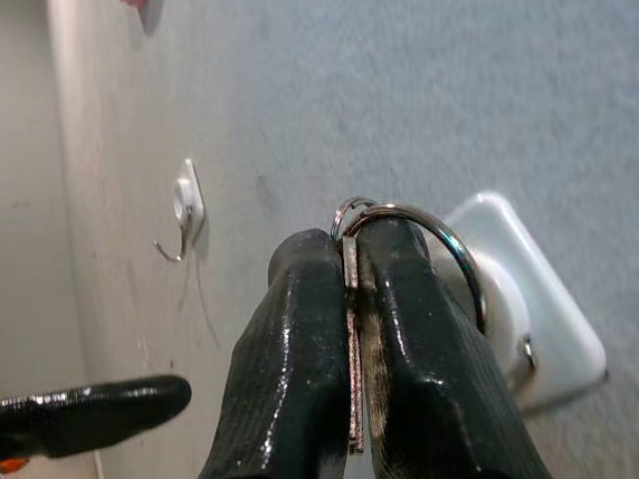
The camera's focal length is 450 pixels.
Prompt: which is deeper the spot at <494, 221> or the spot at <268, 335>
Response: spot at <494, 221>

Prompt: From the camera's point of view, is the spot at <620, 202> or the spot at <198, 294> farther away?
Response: spot at <198, 294>

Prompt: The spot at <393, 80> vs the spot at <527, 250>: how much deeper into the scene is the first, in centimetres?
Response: 3.0

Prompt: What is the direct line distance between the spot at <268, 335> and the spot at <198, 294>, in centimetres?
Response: 23.9

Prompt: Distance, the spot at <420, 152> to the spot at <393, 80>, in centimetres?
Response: 2.2

